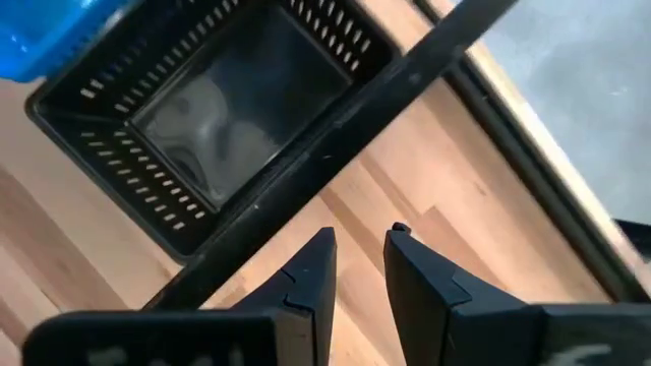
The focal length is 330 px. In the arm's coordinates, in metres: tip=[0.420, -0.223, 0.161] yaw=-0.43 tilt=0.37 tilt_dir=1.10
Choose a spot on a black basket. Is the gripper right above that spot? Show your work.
Black basket: at (211, 80)
Going straight down, the gripper lands at: (342, 208)
Offset right in the image: about -0.105 m
Offset up in the image: about 0.102 m
Image right, in the arm's axes = (cos(yaw), sin(yaw)) = (cos(-0.43), sin(-0.43)) = (0.909, -0.417)
Image up, in the arm's axes = (-sin(yaw), cos(yaw)) = (0.417, 0.909)
Move = offset right * image right + offset up * image up = -0.105 * (0.909, -0.417) + 0.102 * (0.417, 0.909) = (-0.053, 0.137) m
Goal = tip + move = (0.420, -0.223) + (-0.053, 0.137) = (0.367, -0.086) m
Length of the move = sqrt((-0.053)^2 + 0.137^2) = 0.147 m
Lined up (within 0.02 m)? 0.147 >= 0.02, so no
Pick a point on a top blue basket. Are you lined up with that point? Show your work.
Top blue basket: at (62, 23)
Going straight down, the gripper lands at: (342, 208)
Offset right in the image: about -0.144 m
Offset up in the image: about 0.097 m
Image right, in the arm's axes = (cos(yaw), sin(yaw)) = (cos(-0.43), sin(-0.43)) = (0.909, -0.417)
Image up, in the arm's axes = (-sin(yaw), cos(yaw)) = (0.417, 0.909)
Move = offset right * image right + offset up * image up = -0.144 * (0.909, -0.417) + 0.097 * (0.417, 0.909) = (-0.090, 0.148) m
Goal = tip + move = (0.420, -0.223) + (-0.090, 0.148) = (0.330, -0.075) m
Length of the move = sqrt((-0.090)^2 + 0.148^2) = 0.173 m
Lined up (within 0.02 m)? 0.173 >= 0.02, so no
